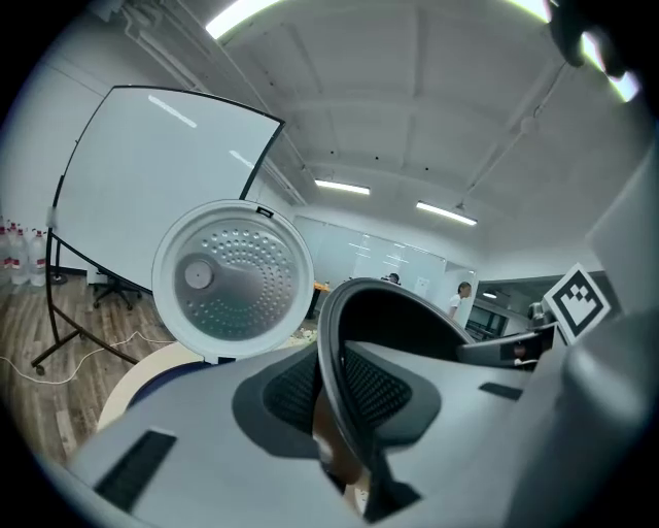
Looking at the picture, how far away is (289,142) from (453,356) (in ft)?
10.549

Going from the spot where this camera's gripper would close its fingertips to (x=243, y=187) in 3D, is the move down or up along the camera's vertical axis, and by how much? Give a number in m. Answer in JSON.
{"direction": "up", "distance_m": 0.358}

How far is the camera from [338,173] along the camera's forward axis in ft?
12.172

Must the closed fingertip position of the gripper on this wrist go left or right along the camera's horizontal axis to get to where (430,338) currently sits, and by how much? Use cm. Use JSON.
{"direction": "right", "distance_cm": 12.5}

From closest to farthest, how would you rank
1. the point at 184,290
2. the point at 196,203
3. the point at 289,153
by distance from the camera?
the point at 184,290
the point at 196,203
the point at 289,153

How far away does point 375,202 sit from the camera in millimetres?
4011

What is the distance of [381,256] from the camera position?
3800mm

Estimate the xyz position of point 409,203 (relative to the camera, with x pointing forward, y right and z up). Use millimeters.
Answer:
(3764, 2168, 1683)

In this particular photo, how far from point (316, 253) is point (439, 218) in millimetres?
3454

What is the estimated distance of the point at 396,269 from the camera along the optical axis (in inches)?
144.03

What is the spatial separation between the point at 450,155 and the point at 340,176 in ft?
8.650

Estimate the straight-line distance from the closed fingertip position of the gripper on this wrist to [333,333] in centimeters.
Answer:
1.2

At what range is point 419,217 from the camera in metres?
3.665

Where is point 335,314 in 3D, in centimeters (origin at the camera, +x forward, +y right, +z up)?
(11.4, 0.5, -3.6)

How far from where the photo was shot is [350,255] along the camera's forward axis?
3993 millimetres

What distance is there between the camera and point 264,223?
0.789 ft

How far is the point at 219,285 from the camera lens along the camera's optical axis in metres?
0.212

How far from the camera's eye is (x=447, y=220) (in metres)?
3.452

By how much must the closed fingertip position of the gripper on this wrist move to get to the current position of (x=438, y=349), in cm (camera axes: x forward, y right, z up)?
(5.1, 13.1, -5.3)

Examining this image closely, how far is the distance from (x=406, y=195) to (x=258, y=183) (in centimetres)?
364.6

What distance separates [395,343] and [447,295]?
4.446 m

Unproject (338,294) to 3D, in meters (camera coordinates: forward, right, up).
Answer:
(0.132, 0.008, -0.025)

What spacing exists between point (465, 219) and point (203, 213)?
353.8 centimetres

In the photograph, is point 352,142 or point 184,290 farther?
point 352,142

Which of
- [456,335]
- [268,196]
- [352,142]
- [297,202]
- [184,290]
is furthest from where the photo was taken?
[297,202]

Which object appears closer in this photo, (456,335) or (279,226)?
(456,335)
